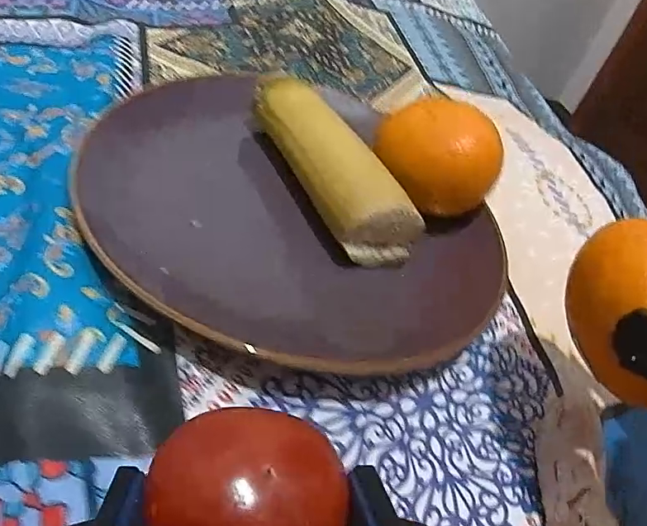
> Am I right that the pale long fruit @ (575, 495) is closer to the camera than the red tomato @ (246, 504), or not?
no
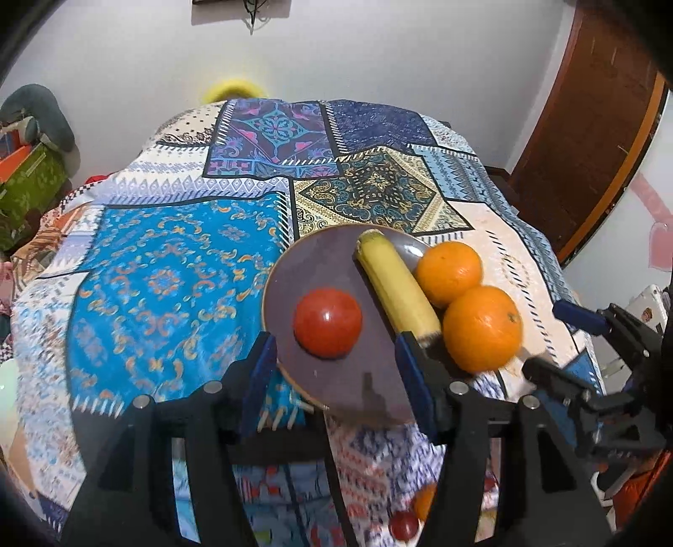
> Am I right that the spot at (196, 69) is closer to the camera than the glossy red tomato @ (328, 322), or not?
no
